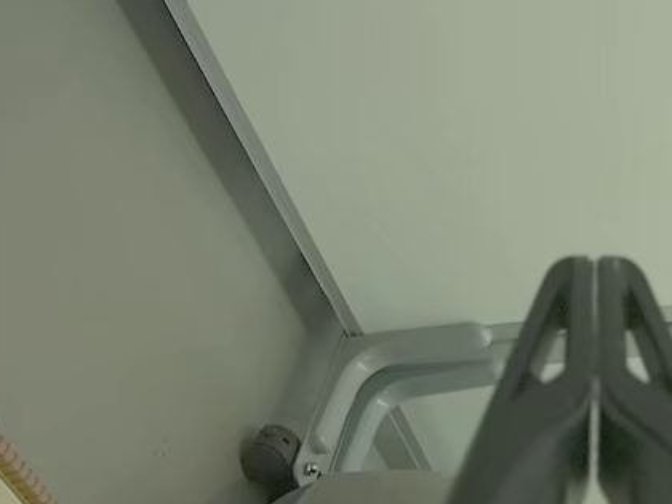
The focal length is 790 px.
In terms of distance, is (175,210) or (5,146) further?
(175,210)

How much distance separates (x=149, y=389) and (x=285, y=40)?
0.338m

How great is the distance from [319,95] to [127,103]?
0.172 metres

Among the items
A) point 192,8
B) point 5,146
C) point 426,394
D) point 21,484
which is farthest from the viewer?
point 426,394

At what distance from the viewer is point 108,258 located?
2.486ft

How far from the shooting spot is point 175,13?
0.771 metres

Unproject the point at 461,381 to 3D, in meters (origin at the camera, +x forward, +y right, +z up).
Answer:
(0.978, 0.153, -0.162)

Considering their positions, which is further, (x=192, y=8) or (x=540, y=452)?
(x=192, y=8)

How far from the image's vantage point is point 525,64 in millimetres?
695

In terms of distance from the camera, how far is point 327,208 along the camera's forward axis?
87.7cm

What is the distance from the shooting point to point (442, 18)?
69.1 centimetres

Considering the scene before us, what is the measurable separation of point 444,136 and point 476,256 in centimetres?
15.7

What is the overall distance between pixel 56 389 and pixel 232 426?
230 mm

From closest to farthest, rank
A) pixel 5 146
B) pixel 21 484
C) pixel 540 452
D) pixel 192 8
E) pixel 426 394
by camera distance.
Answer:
1. pixel 540 452
2. pixel 21 484
3. pixel 5 146
4. pixel 192 8
5. pixel 426 394

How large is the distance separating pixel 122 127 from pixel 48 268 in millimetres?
157

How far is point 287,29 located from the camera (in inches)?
29.38

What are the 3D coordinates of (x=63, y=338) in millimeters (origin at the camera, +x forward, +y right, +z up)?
(707, -208, -68)

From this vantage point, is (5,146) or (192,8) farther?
(192,8)

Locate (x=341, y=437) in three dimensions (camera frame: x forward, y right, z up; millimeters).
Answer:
(948, 9, -215)

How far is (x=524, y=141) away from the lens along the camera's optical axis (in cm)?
74.6

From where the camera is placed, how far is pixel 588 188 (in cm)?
76.0

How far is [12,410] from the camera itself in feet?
2.162

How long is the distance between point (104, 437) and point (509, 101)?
17.83 inches
